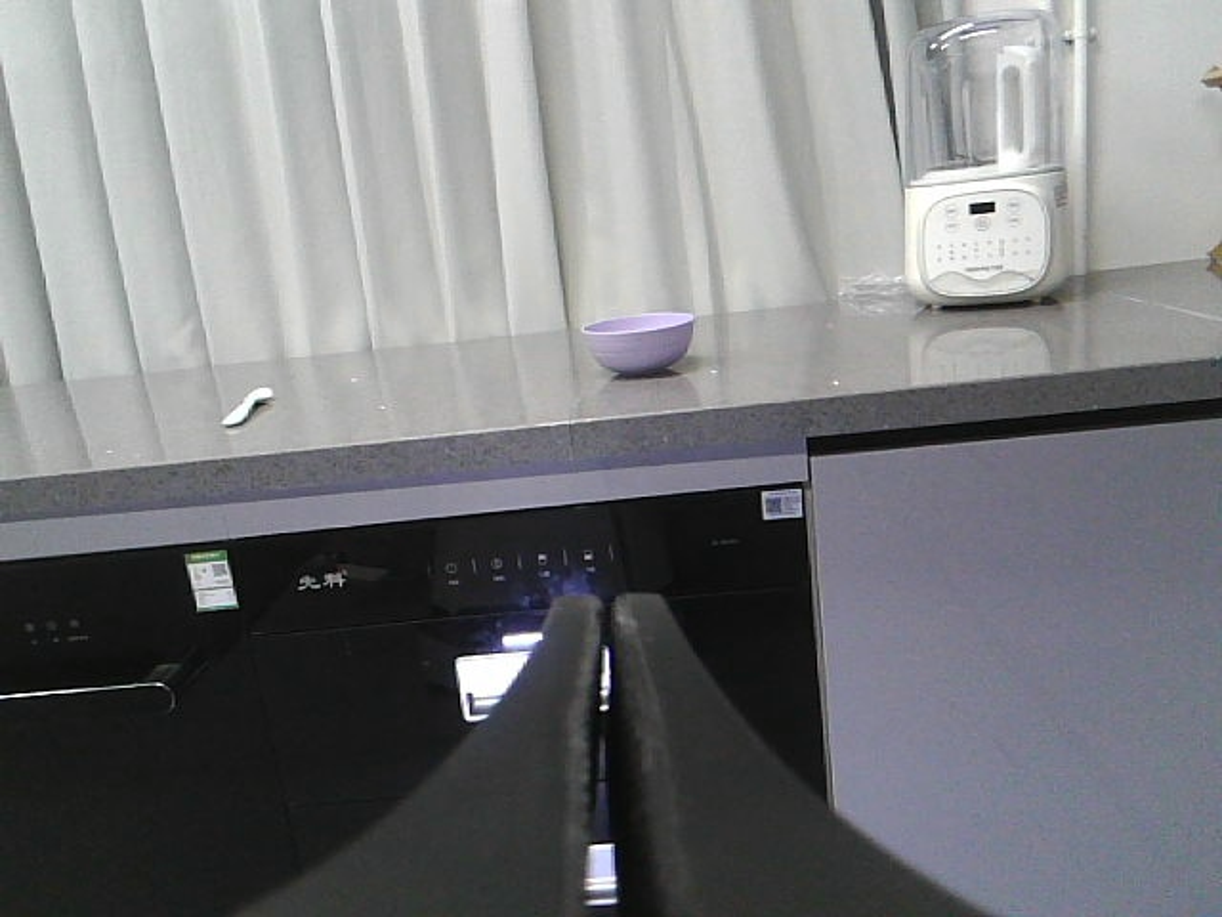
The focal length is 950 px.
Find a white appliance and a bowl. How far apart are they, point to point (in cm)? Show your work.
White appliance: at (986, 191), depth ≈ 120.2 cm
Bowl: at (634, 344), depth ≈ 104.5 cm
Gap in the image plane ≈ 49.2 cm
Depth gap = 120.2 - 104.5 = 15.7 cm
Straight-line distance = √(gap in the image plane² + depth gap²) = √(49.2² + 15.7²) = 51.6 cm
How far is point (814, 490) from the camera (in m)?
0.934
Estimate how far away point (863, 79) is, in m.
1.431
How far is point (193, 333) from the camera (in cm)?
158.1
